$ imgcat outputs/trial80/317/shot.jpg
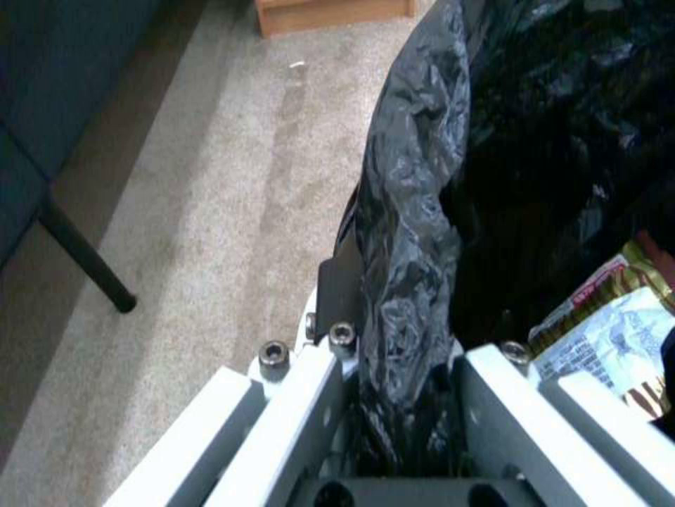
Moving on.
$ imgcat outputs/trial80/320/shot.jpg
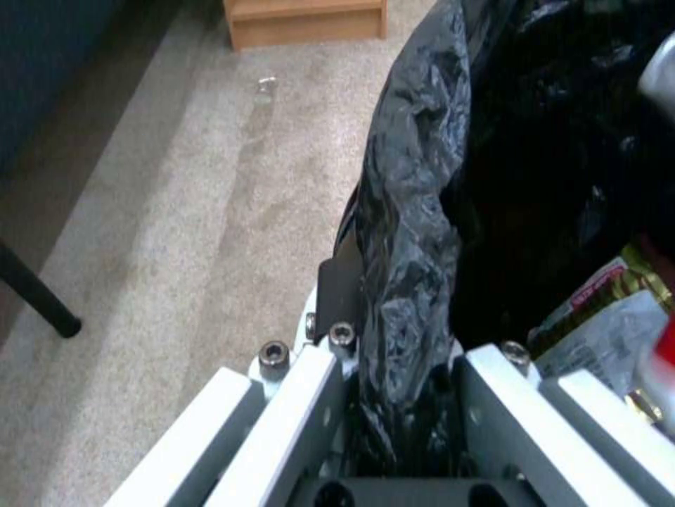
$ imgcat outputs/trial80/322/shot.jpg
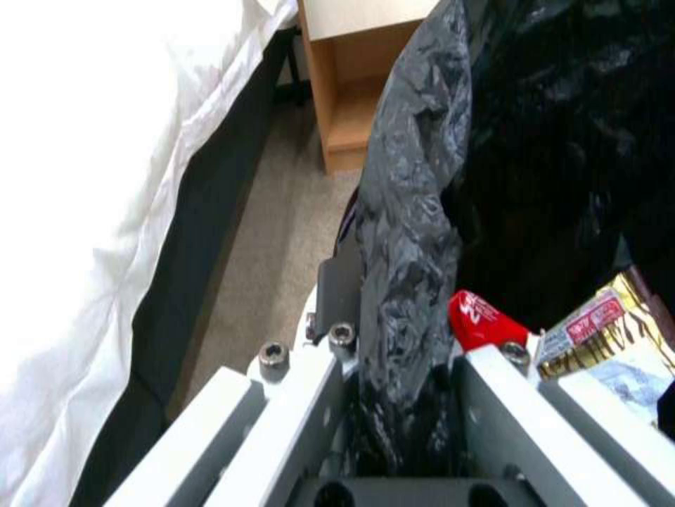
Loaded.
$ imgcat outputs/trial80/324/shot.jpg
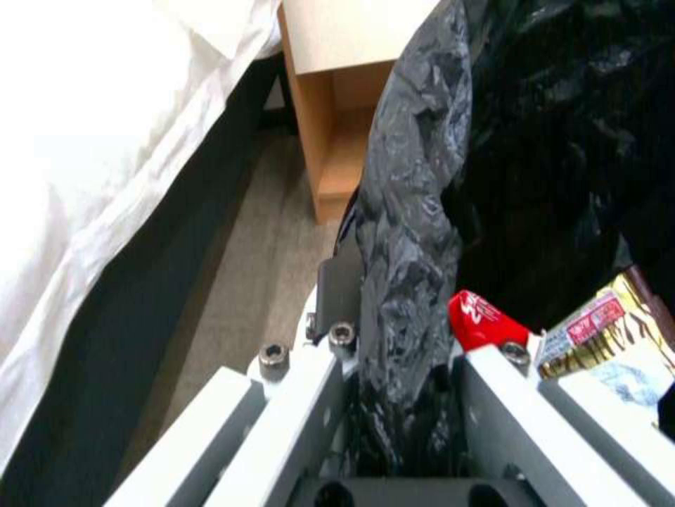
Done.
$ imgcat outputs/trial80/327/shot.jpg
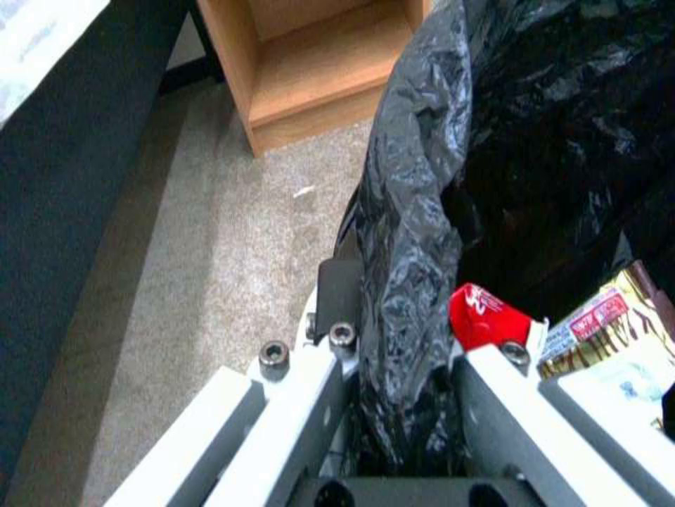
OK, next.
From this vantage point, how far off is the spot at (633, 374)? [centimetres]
21 cm
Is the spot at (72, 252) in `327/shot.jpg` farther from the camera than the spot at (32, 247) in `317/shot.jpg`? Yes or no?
no
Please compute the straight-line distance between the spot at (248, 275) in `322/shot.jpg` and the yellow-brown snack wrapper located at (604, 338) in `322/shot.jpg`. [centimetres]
72 cm
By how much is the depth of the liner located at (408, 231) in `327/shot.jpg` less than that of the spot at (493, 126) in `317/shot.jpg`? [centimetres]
8 cm
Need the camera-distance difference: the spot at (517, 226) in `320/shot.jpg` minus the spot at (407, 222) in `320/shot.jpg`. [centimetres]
12 cm
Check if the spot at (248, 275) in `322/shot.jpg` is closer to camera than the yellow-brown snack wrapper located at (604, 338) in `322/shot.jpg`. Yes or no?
no
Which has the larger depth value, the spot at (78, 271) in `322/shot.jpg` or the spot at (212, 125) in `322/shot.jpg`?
the spot at (212, 125) in `322/shot.jpg`
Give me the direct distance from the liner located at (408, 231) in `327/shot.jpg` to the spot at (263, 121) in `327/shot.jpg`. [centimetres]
71 cm
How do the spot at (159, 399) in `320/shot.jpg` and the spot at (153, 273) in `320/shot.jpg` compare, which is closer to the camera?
the spot at (159, 399) in `320/shot.jpg`
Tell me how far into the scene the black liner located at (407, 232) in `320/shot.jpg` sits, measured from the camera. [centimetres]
9 cm
